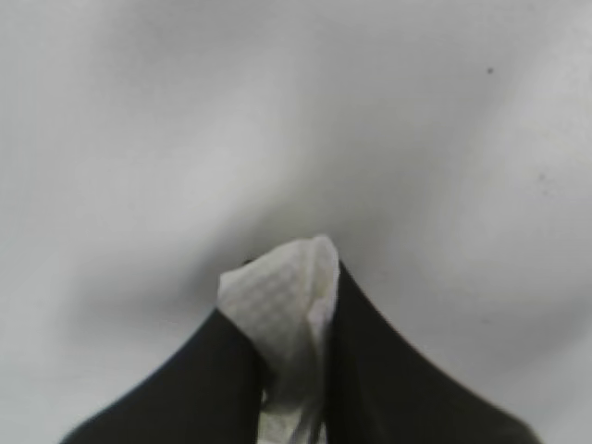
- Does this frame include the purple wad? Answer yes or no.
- no
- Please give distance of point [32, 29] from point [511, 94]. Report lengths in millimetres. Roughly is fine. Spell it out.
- ninety-four millimetres
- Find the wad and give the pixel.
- [282, 306]
